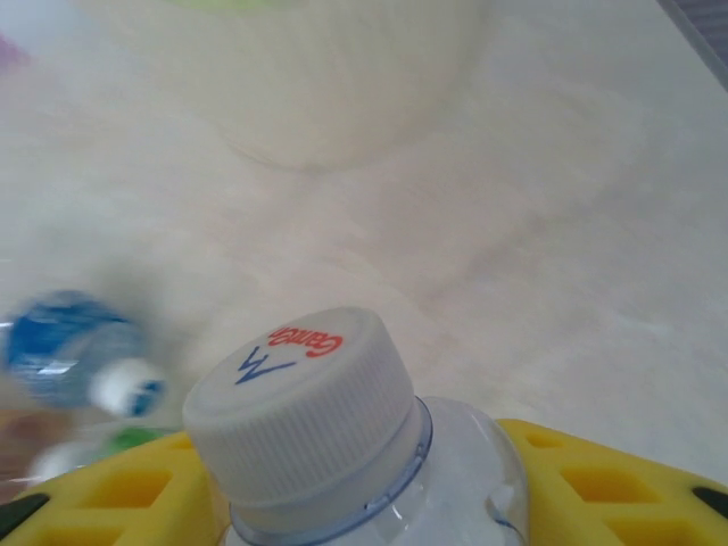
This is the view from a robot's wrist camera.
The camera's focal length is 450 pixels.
What's the depth of the surface at (489, 471) in this frame? Give it in centimeters. Approximately 6.7 centimetres.
whether the surface at (197, 279) is farther from the viewer than the surface at (670, 302) Yep.
Which is the more faraway one, the surface at (106, 52) or the surface at (67, 489)? The surface at (106, 52).
Which of the surface at (192, 457) and the surface at (85, 317) is at the front, depth-wise? The surface at (192, 457).
Please give distance of the surface at (197, 279) from the surface at (489, 471). Give it in centimeters. Approximately 27.6 centimetres.
The surface at (670, 302) from the surface at (85, 317), distance? Give it in centimeters. Approximately 32.8 centimetres.
How far do you reckon the surface at (67, 489) is from the surface at (192, 457)? Give it in centimeters. Approximately 1.8 centimetres.
